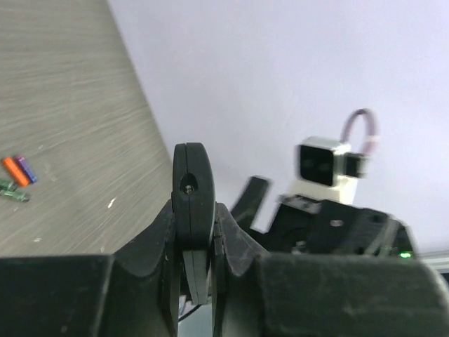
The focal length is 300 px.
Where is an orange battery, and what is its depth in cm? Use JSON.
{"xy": [8, 161], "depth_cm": 39.6}
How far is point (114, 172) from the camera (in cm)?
59.3
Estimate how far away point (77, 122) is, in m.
0.537
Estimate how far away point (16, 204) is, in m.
0.398
